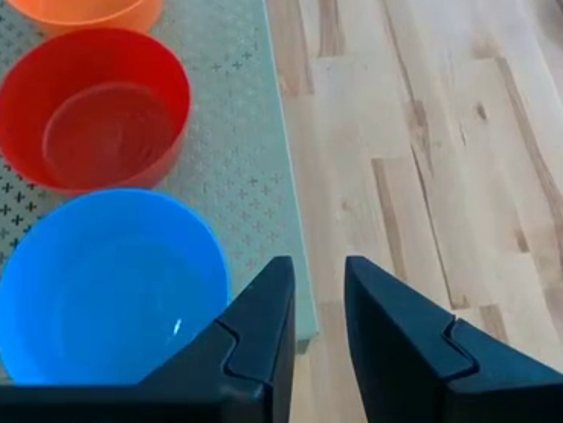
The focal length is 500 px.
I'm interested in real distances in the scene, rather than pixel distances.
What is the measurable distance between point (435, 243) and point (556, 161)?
0.161 meters

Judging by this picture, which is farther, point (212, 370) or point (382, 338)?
point (382, 338)

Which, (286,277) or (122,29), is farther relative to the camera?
(122,29)

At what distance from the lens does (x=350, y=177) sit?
0.486 metres

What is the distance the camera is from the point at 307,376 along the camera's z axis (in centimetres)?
41.7

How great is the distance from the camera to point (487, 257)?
46.0 centimetres

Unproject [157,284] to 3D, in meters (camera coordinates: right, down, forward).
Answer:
(-0.071, 0.042, 0.289)

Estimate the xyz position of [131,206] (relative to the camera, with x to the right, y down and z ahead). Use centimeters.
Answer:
(-8.4, -0.3, 28.0)

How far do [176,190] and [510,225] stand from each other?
1.058 feet

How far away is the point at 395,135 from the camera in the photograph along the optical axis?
50.6 centimetres

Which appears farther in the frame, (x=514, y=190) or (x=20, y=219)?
(x=514, y=190)

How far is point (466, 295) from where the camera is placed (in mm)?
446

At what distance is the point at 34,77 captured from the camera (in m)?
0.318

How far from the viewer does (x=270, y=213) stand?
0.325 meters

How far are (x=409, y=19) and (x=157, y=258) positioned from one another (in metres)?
0.429

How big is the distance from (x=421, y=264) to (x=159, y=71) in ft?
0.928

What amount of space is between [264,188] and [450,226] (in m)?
0.223

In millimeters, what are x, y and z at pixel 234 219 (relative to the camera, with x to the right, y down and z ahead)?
(-31, 5, 323)

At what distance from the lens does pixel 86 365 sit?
0.899ft

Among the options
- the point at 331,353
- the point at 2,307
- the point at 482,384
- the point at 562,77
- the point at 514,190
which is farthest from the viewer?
the point at 562,77

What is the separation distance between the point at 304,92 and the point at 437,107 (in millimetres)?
141

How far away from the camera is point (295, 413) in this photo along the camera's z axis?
407 millimetres

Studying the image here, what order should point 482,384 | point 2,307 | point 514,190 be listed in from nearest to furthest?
point 482,384 → point 2,307 → point 514,190
